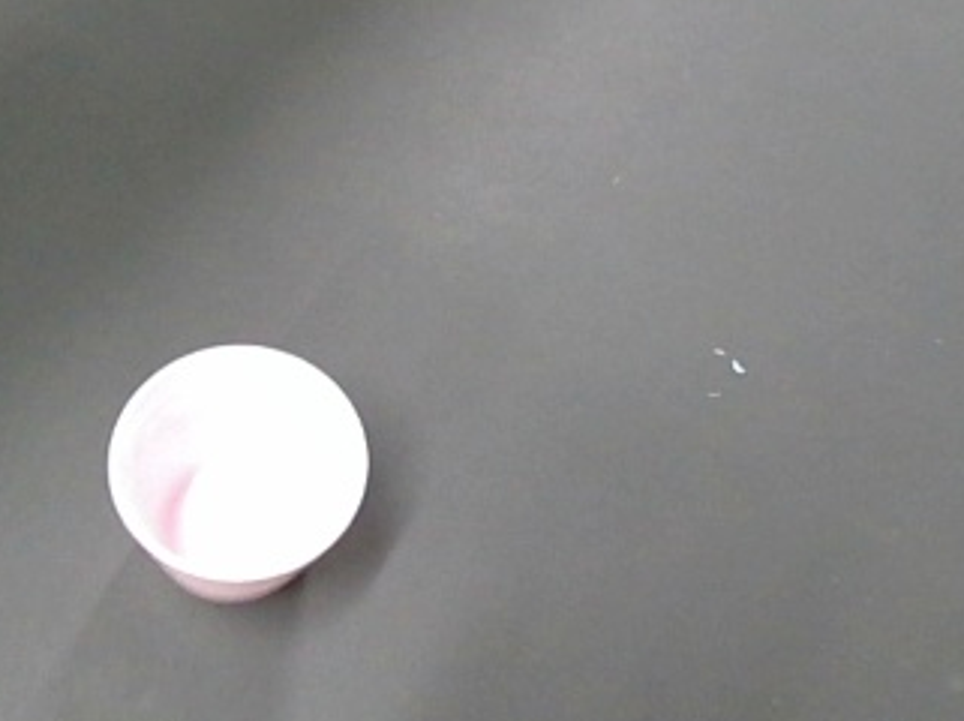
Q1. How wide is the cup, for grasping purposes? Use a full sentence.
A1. The width across the cup works out to 8.0 cm.

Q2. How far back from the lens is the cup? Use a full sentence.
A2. The camera is separated from the cup by 39.5 cm.

